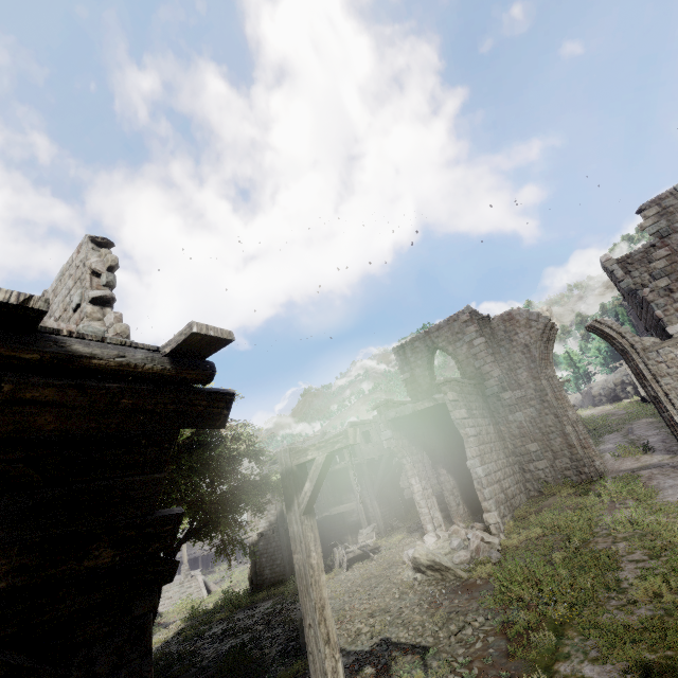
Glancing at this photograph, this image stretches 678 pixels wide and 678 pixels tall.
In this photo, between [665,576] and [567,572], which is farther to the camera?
[567,572]

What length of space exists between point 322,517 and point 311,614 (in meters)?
21.0

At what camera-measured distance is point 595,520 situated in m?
11.0

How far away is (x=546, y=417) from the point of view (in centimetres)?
1756

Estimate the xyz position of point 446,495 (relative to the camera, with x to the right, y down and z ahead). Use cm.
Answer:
(566, 823, 1786)

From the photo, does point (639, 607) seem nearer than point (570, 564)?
Yes

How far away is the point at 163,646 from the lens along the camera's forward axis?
1567cm

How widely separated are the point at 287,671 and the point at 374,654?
2631 mm

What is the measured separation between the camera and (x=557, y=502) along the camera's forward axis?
14070 mm

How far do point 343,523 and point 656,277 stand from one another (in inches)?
958

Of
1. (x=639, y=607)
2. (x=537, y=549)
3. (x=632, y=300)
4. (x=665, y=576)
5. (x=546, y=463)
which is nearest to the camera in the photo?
(x=639, y=607)

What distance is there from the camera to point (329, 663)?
395cm

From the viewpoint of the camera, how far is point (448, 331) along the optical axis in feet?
70.2

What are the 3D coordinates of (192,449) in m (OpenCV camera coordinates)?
(-4.95, 3.73, 11.43)

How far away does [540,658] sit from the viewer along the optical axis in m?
6.30

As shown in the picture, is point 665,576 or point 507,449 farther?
point 507,449

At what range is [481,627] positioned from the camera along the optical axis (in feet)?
25.7

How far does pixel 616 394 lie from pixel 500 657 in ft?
194

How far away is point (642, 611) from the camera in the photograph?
648cm

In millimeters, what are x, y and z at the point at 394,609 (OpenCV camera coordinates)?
(1702, 8284, 10375)

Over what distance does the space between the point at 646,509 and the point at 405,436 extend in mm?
9121

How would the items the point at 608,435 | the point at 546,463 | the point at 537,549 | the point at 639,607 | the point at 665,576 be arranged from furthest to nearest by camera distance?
1. the point at 608,435
2. the point at 546,463
3. the point at 537,549
4. the point at 665,576
5. the point at 639,607

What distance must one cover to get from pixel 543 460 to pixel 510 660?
12.5 m
